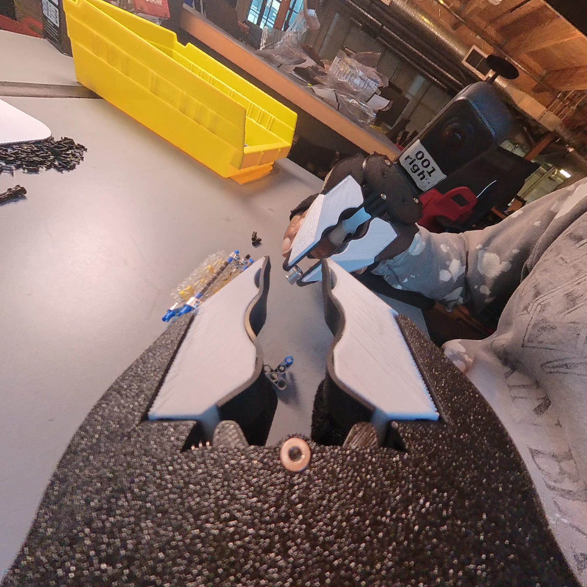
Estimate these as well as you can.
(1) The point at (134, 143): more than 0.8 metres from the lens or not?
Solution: no
